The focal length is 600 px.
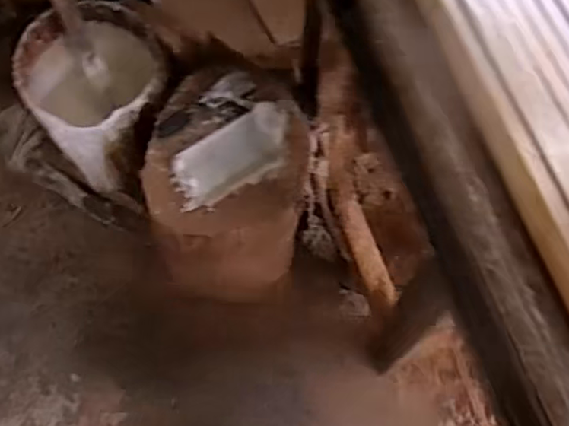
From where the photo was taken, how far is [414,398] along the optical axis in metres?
1.298

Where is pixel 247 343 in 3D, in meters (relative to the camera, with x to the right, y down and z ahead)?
(-0.085, 0.301, 1.386)

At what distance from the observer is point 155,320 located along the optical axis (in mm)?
1402

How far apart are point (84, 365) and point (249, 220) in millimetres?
595

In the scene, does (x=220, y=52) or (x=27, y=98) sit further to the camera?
(x=220, y=52)

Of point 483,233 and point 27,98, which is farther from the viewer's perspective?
point 27,98

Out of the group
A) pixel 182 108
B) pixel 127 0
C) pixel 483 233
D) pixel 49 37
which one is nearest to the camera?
pixel 483 233

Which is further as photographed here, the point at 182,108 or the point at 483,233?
the point at 182,108

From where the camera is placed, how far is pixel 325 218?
131.4 centimetres

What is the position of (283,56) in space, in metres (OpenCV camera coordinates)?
(-0.003, -0.430, 1.651)

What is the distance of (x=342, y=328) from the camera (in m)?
1.368

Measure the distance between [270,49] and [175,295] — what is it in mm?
728

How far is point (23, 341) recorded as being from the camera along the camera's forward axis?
1.343 meters

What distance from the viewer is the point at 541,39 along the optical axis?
0.581m

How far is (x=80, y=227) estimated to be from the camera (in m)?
1.456

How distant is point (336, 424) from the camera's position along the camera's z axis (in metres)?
1.306

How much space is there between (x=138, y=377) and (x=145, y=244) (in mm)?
309

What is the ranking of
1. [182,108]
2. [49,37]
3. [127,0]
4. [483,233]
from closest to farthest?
[483,233] < [182,108] < [49,37] < [127,0]

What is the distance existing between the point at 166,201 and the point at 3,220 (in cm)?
64.4

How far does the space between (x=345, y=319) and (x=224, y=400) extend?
326mm

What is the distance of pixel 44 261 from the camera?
4.636 feet

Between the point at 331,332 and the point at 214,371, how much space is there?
280mm

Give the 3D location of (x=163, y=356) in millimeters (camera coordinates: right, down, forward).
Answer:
(-277, 328, 1371)
